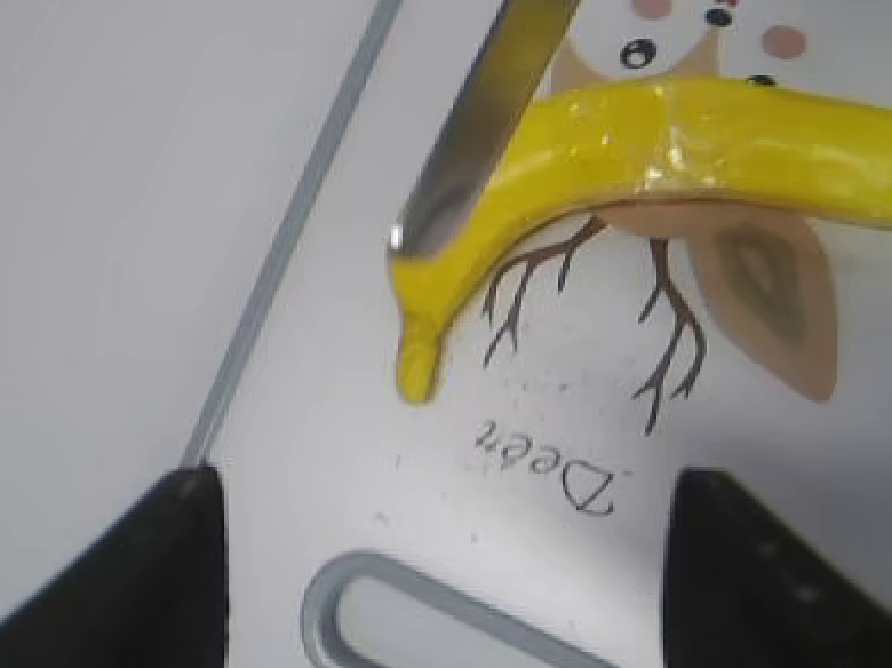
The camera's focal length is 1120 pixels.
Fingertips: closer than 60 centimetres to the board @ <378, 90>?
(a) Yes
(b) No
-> (a) Yes
